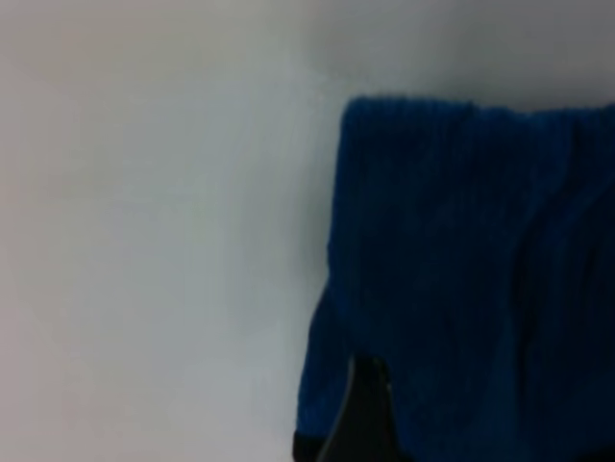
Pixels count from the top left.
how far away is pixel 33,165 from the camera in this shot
Around 6.7 in.
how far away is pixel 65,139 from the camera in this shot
Around 6.7 in.
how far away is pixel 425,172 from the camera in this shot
Around 6.3 in.
